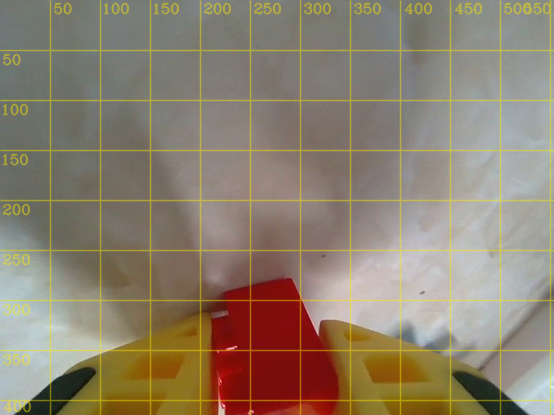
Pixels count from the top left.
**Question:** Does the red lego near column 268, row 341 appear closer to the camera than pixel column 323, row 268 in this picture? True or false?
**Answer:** true

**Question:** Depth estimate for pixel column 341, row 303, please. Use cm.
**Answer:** 11.7 centimeters

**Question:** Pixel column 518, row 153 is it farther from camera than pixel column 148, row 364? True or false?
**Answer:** true

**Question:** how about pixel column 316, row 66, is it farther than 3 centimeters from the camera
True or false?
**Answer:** true

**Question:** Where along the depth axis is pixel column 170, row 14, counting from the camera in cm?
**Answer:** 4.8 centimeters

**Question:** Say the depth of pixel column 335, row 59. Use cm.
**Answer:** 6.2 centimeters

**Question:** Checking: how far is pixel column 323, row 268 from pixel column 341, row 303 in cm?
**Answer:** 2.4 centimeters

